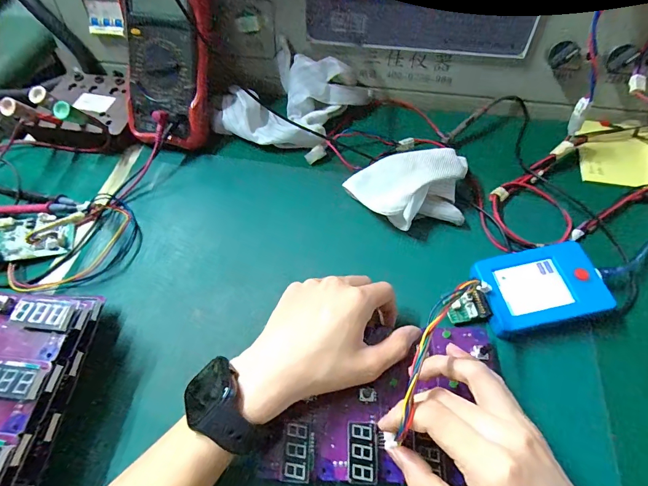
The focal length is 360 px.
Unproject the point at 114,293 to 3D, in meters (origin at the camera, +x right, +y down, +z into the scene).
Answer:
(-0.211, 0.051, 0.365)

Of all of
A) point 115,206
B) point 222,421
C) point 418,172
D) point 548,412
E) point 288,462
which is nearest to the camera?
point 222,421

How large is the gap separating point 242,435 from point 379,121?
1.314 ft

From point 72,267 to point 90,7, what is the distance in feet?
1.194

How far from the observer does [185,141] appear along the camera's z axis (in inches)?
17.34

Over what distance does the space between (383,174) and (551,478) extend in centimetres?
27.9

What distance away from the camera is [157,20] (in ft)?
1.329

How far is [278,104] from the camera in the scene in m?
0.497

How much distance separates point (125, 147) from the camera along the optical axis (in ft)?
1.520

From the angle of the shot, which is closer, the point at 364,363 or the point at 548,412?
the point at 364,363

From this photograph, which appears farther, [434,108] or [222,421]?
[434,108]

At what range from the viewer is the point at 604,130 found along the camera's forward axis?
1.434ft

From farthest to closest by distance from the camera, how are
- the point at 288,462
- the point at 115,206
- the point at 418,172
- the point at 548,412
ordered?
the point at 115,206 > the point at 418,172 > the point at 548,412 > the point at 288,462

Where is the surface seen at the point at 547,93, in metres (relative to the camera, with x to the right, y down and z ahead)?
(0.271, -0.181, 0.439)

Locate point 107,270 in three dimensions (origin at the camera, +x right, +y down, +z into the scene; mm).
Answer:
(-226, 29, 378)

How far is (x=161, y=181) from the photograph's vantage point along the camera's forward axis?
17.11 inches

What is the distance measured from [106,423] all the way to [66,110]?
1.052 feet

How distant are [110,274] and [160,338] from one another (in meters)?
0.096

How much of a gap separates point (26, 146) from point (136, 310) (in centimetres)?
30.0

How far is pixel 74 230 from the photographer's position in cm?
40.1

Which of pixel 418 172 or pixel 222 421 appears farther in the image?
pixel 418 172

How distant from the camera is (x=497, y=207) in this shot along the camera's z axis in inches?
15.48

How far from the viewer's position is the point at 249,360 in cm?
26.6
